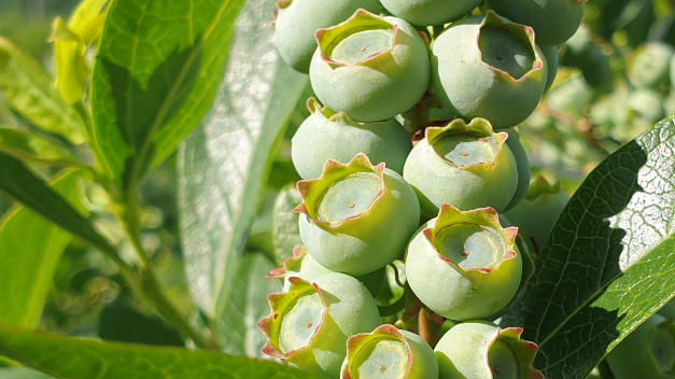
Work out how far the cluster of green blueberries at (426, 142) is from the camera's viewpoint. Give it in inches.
4.9 inches
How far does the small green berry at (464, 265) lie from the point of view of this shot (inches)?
4.7 inches
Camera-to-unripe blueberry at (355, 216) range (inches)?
4.6 inches
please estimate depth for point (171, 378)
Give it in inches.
3.9 inches
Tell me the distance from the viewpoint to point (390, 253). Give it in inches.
4.8 inches
